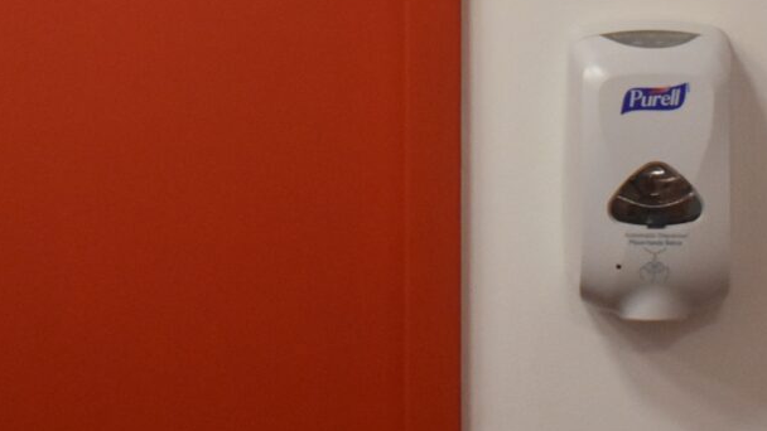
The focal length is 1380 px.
is the camera less than 2 m away from the purell hand sanitizer dispenser
(Y/N)
Y
Estimate the real-world distance between the surface at (86, 233) and the purell hand sanitizer dispenser at (651, 168).
0.54 m
Let me know whether the surface at (633, 321) is farther from the camera than 2 m. (Y/N)
N
What's the distance to the surface at (680, 130) from the camera position?
1.23 m
